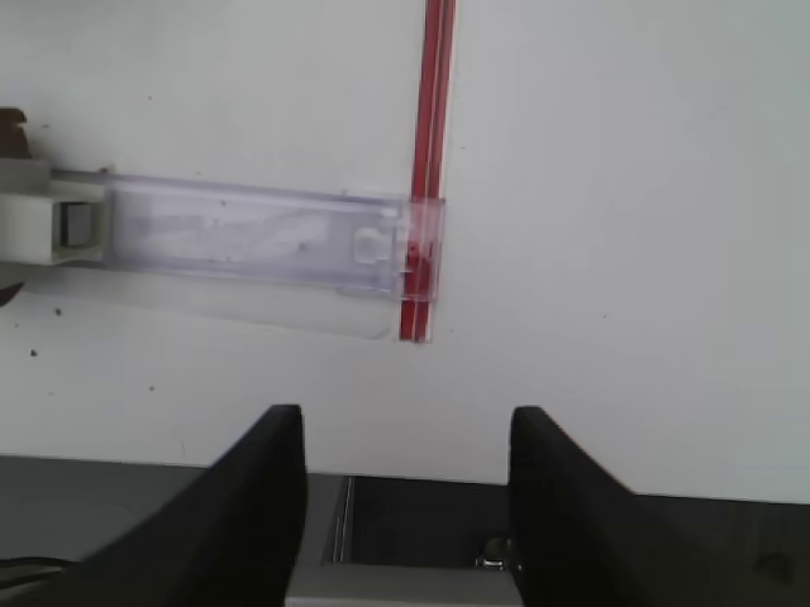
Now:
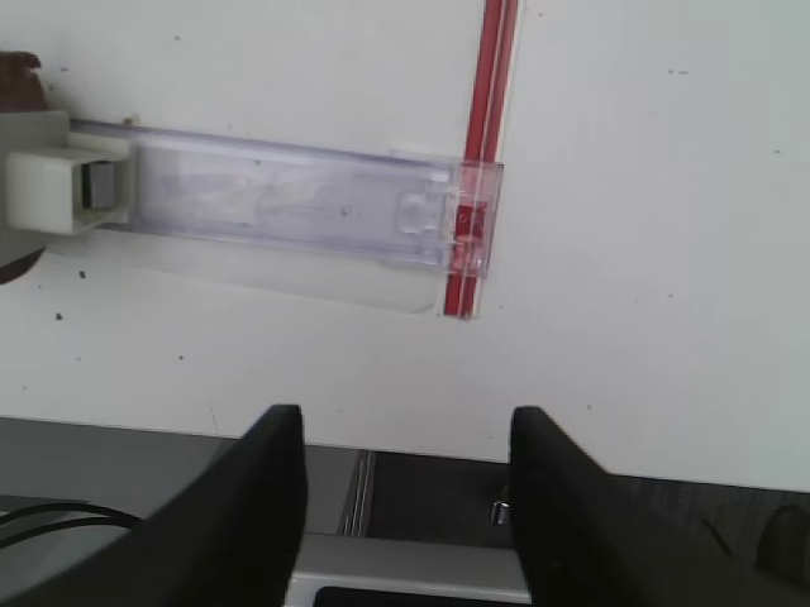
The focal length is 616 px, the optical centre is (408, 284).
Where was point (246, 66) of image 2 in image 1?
[212, 118]
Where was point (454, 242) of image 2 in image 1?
[406, 271]
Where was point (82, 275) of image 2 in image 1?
[58, 312]
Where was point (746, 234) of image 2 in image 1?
[667, 257]
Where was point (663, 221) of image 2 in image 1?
[593, 247]
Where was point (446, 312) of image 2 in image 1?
[401, 337]
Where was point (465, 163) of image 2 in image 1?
[411, 200]
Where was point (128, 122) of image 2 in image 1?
[104, 170]
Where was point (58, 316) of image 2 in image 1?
[33, 353]
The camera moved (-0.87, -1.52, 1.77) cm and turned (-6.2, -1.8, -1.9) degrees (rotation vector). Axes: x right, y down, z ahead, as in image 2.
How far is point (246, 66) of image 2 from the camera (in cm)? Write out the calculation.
Match in image 1: (212, 118)
Lens distortion: small
Without the rotation = (212, 118) rotated by (6.2, 1.8, 1.9) degrees = (233, 40)
Disparity in y = 40 - 66 = -26 px
Pixels from centre = 40 - 284 = -244 px
Depth = (focal length * move down - pixels from centre * move ahead) / disparity = (616 * (-1.52) - (-244) * 1.77) / (-26) = (-936.32 - (-431.88)) / (-26) = -504.44 / (-26) = 19.4 cm
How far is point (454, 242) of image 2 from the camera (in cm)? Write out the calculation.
Match in image 1: (406, 271)
Lens distortion: small
Without the rotation = (406, 271) rotated by (6.2, 1.8, 1.9) degrees = (427, 204)
Disparity in y = 204 - 242 = -38 px
Pixels from centre = 204 - 284 = -80 px
Depth = (focal length * move down - pixels from centre * move ahead) / disparity = (616 * (-1.52) - (-80) * 1.77) / (-38) = (-936.32 - (-141.6)) / (-38) = -794.72 / (-38) = 20.9 cm
